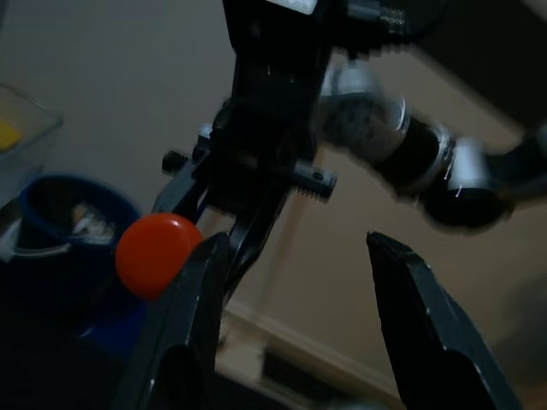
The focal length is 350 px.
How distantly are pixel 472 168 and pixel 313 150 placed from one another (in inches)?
6.63

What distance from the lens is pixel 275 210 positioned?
16.6 centimetres

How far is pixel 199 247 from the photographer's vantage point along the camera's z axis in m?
0.093

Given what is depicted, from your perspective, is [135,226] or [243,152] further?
[243,152]

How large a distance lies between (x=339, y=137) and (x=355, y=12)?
14.6 centimetres

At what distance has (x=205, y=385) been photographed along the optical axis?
73 millimetres

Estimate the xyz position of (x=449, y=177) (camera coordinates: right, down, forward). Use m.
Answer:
(0.141, -0.022, 0.286)

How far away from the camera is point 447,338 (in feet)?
0.217

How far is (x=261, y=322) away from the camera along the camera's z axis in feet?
3.589

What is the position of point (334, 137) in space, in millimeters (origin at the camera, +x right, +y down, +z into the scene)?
(45, -53, 279)

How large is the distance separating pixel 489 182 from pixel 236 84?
222 millimetres

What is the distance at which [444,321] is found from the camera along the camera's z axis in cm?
6.9

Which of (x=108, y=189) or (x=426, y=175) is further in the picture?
(x=108, y=189)

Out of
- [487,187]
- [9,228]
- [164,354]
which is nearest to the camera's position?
[164,354]

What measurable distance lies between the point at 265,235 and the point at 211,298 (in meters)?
0.076

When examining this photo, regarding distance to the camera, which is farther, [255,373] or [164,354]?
[255,373]

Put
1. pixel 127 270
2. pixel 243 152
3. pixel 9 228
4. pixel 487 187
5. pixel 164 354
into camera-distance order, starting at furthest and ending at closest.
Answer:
pixel 9 228 > pixel 487 187 > pixel 243 152 > pixel 127 270 > pixel 164 354

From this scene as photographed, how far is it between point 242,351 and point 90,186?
654mm

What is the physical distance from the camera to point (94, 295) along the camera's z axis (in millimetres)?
907

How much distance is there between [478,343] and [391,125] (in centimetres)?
22.3

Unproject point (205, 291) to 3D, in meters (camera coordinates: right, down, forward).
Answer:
(-0.017, 0.020, 0.079)

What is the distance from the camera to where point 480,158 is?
28.9 centimetres

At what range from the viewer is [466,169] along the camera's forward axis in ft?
0.930
